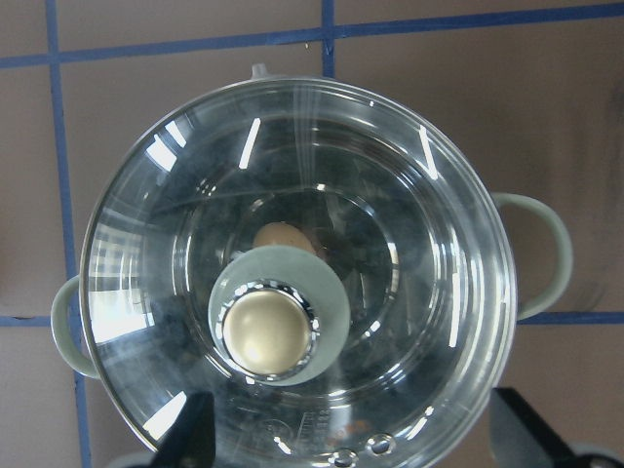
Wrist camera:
What vertical jog, in the tool frame, puts the fingertips in line with the tan egg at 274,233 in centimeters? Use signs: + is down. -4.5
How much approach distance remains between the fingertips and the tan egg at 274,233 in centimeters? 15.2
does the gripper need to shift right to line up with the tan egg at 274,233
Return a boolean. False
